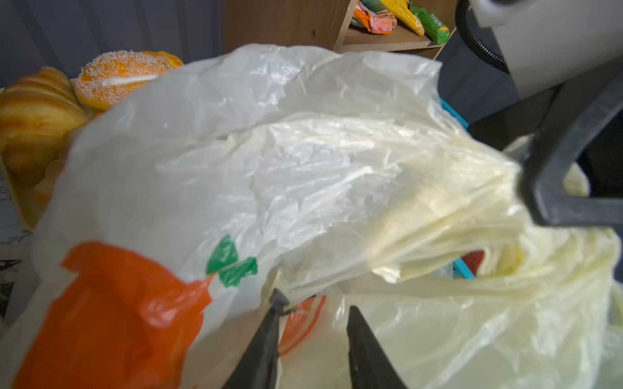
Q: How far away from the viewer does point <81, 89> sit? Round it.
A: 0.24 m.
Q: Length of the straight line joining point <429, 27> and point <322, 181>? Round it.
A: 0.44 m.
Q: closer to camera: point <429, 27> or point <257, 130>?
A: Point <257, 130>.
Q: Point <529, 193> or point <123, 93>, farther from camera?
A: Point <123, 93>.
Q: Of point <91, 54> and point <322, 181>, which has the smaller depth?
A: Point <322, 181>.
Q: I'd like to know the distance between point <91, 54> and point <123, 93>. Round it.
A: 0.13 m.
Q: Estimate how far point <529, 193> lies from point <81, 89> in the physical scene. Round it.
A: 0.38 m.
